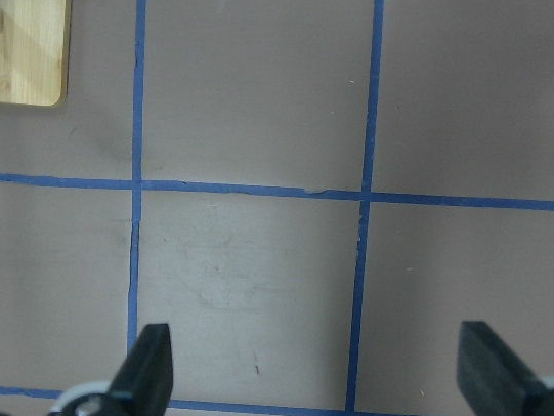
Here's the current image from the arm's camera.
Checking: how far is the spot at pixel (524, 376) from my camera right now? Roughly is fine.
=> 0.11 m.
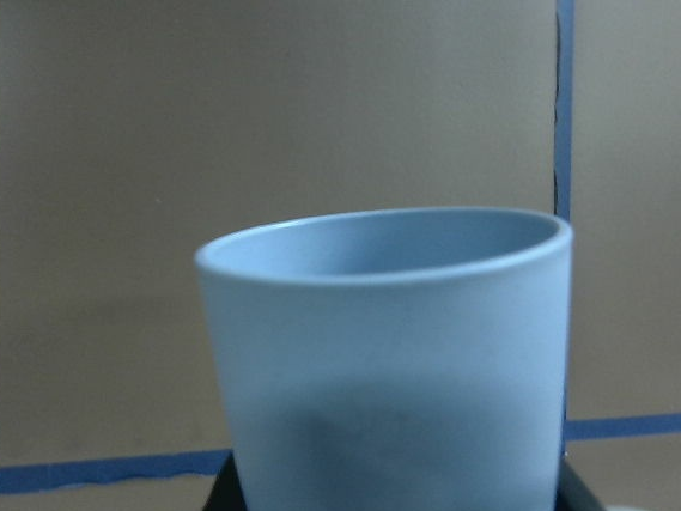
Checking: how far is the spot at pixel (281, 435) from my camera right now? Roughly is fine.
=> 0.11 m.
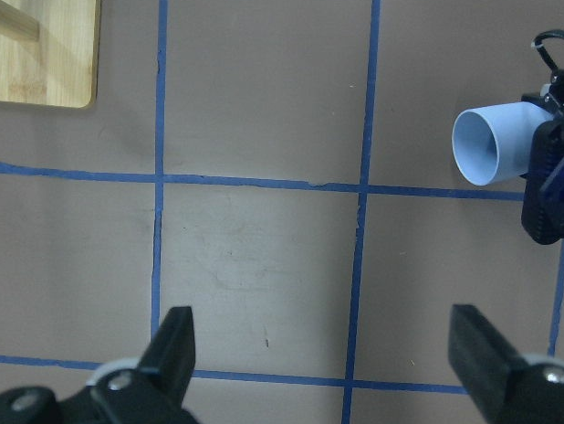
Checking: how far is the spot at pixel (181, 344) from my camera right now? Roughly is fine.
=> 0.13 m.
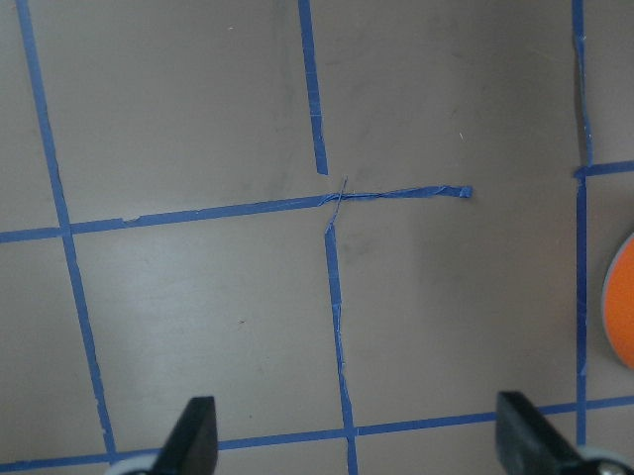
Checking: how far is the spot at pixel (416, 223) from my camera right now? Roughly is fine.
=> 0.43 m.
